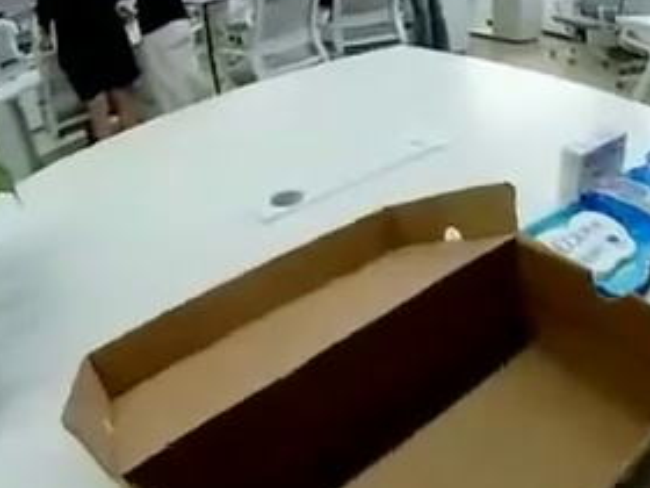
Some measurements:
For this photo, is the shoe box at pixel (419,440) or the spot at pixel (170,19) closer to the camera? Should be the shoe box at pixel (419,440).
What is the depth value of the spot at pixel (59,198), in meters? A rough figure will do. Depth: 0.76 m.
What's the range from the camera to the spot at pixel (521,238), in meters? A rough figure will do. I'd estimate 0.31 m.
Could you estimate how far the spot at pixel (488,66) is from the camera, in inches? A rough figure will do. The depth is 40 in.
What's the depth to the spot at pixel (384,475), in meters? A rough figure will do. Depth: 0.28 m.
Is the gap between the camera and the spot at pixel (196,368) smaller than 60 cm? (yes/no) Yes.
